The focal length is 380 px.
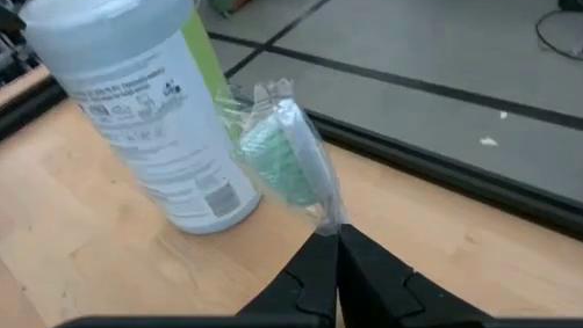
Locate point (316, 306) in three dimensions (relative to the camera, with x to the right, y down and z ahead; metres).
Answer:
(0.004, 0.023, 0.060)

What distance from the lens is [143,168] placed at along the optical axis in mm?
227

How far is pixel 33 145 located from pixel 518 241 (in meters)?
0.424

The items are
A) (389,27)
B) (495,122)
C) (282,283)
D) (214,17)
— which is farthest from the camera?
(214,17)

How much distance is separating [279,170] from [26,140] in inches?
14.61

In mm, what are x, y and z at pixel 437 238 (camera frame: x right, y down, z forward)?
(99, 50, 251)

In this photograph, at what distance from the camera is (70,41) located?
6.92 inches

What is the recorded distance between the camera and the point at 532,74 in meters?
1.484

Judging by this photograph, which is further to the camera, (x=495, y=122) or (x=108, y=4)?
(x=495, y=122)

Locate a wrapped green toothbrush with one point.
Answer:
(286,154)

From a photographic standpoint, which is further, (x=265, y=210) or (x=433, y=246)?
(x=265, y=210)

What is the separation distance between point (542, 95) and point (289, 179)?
1638 mm

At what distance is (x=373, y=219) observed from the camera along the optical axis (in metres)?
0.267

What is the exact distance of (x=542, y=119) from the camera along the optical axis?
1341 mm

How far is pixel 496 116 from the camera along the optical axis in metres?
1.378

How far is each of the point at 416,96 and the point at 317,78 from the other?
42.3 centimetres

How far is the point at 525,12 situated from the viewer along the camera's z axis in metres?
1.724

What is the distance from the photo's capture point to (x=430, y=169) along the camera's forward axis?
278mm
